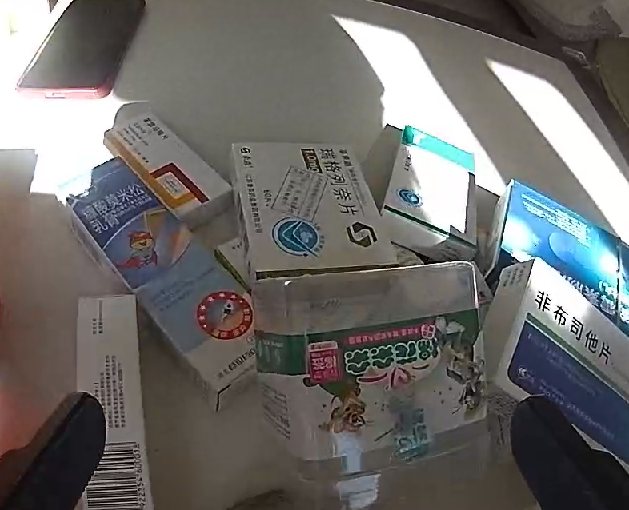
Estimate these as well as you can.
Find the white table. Give the pixel, then the depth in metres. It may not be in the frame, in which case answer 'can't see it'.
(252, 63), 0.39 m
Let me know the depth of the point at (339, 181). In metres, please. Round it.
Approximately 0.27 m
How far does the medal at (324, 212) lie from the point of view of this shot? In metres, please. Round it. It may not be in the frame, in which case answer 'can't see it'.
can't see it
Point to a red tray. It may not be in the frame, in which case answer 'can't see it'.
can't see it
